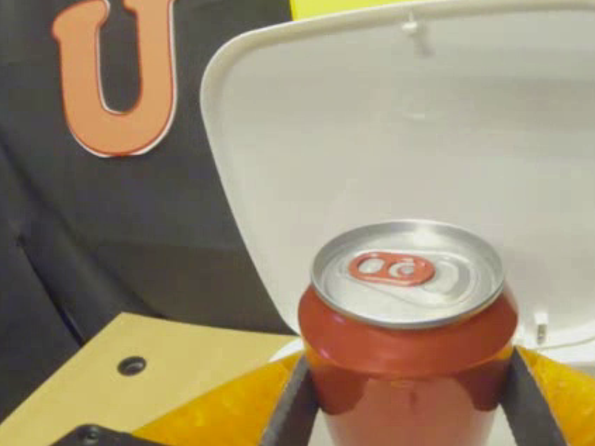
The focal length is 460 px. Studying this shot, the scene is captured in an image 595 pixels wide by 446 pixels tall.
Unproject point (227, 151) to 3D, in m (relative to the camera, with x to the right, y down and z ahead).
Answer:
(-0.033, -0.036, 0.202)

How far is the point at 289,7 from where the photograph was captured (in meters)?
0.494

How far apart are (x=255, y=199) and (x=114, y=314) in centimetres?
84.2

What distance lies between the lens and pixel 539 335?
0.702 feet

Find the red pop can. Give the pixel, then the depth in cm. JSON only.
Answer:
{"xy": [408, 369], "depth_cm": 10.4}

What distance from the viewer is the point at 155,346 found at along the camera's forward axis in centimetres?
75.8

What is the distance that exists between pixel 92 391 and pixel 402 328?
2.419 feet

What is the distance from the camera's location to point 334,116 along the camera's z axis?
17.8cm

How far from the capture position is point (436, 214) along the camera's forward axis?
19.2cm

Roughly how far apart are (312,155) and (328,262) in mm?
76

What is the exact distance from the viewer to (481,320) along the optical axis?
0.109m

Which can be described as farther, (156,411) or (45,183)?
(45,183)

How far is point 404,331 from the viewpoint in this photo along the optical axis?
107 mm

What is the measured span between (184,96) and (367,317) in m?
0.570

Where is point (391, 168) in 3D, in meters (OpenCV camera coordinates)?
(0.039, -0.026, 0.185)

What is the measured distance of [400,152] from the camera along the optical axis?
0.589ft

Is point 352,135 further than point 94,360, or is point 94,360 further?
point 94,360

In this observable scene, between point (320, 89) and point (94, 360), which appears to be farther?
point (94, 360)
